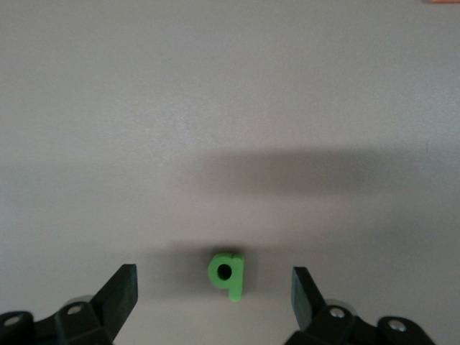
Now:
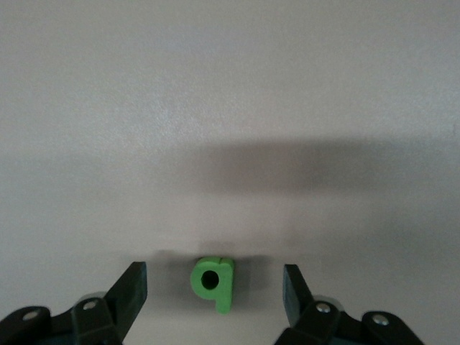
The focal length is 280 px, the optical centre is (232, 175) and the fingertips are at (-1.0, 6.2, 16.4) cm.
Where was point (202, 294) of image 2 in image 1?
[217, 284]
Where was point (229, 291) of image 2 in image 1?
[241, 281]
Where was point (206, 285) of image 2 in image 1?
[221, 276]
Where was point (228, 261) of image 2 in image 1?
[240, 255]
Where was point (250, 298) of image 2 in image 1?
[258, 287]
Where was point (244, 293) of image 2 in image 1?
[253, 283]
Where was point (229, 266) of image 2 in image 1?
[240, 259]
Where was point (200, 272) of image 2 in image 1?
[215, 266]
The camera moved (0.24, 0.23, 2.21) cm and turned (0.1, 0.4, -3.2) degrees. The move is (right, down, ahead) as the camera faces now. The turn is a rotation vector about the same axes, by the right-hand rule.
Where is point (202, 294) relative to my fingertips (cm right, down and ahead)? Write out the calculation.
Same point in image 1: (217, 284)
Lens distortion: small, but there's too little parallax to triangulate reliably
Depth ≈ 16.4 cm
Right of the camera = (x - centre x) × depth / focal length = (202 - 232) × 16.4 / 280 = -1.8 cm
Down from the camera = (y - centre y) × depth / focal length = (294 - 175) × 16.4 / 280 = 7.0 cm
Offset = (right, down, depth) - fingertips = (-1.8, 7.0, 16.4) - (-1.0, 6.2, 16.4) = (-0.8, 0.8, 0.0) cm
Would closing now pinch that exact spot? yes
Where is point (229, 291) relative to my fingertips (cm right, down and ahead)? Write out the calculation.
Same point in image 1: (241, 281)
Lens distortion: small
With the camera's turn undone = (241, 281) rotated by (-0.1, -0.4, 3.2) degrees = (233, 282)
Shift in y = 282 - 291 = -9 px, too small to triangulate
Depth ≈ 16.2 cm
Right of the camera = (x - centre x) × depth / focal length = (229 - 232) × 16.2 / 280 = -0.2 cm
Down from the camera = (y - centre y) × depth / focal length = (291 - 175) × 16.2 / 280 = 6.7 cm
Offset = (right, down, depth) - fingertips = (-0.2, 6.7, 16.2) - (-1.0, 6.2, 16.4) = (0.8, 0.5, -0.2) cm
Would closing now pinch that exact spot? yes
